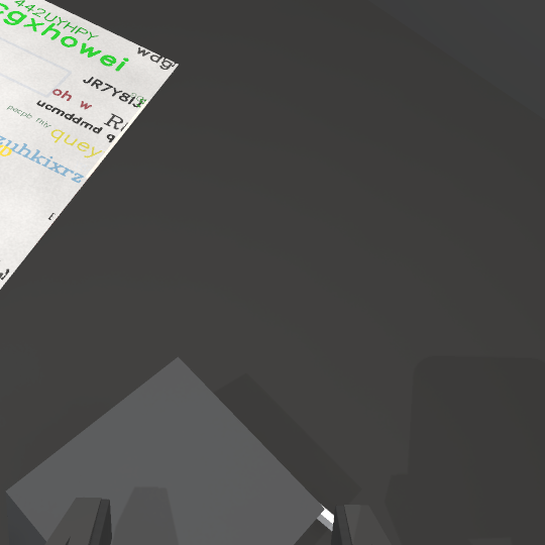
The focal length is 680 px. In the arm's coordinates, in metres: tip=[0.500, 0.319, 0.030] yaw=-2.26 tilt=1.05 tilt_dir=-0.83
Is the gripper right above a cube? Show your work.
Cube: pixel (167, 474)
Spot straight below the gripper: below the picture
Offset right in the picture ≈ -0.007 m
Offset up in the picture ≈ 0.013 m
Picture right, in the arm's axes = (cos(yaw), sin(yaw)) = (cos(-2.26), sin(-2.26)) = (-0.636, -0.772)
Picture up, in the arm's axes = (-sin(yaw), cos(yaw)) = (0.772, -0.636)
Move = offset right × picture right + offset up × picture up = -0.007 × (-0.636, -0.772) + 0.013 × (0.772, -0.636) = (0.014, -0.003) m
New position = tip + move = (0.500, 0.319) + (0.014, -0.003) = (0.514, 0.316) m
Length of the move = √(0.014² + (-0.003)²) = 0.014 m
Lined up (within 0.02 m)? 0.014 < 0.02, so yes
